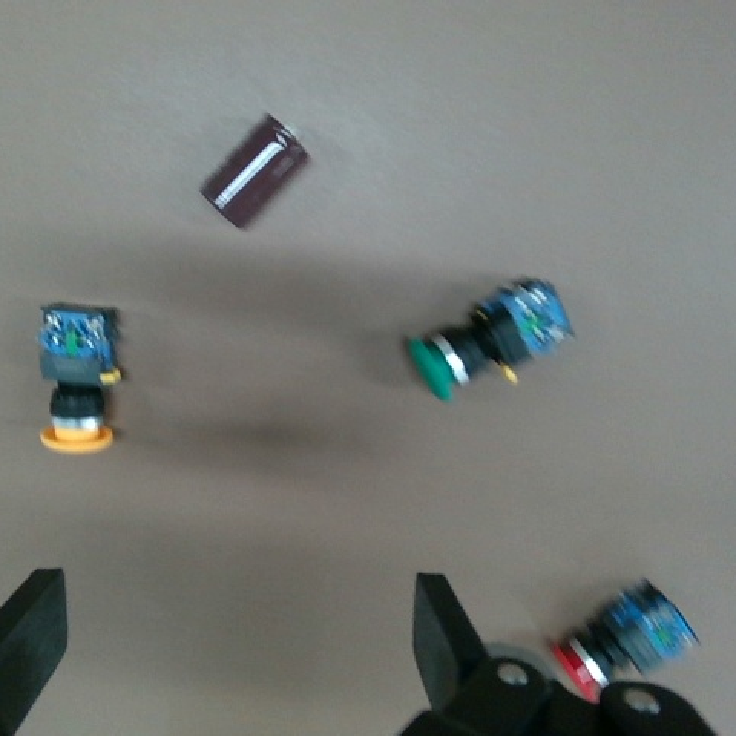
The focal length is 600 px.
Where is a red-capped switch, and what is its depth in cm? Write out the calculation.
Pixel: (624, 643)
Opposite edges: (570, 677), (675, 607)
Apparent size = sqrt((675 - 570)**2 + (677 - 607)**2) = 126 px
Real size ~ 7.8 cm
Distance from the camera = focal length * real size / apparent size = 600 * 7.8 / 126 = 37.1 cm
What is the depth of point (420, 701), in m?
0.41
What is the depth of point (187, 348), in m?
0.34
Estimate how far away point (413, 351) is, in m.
0.33
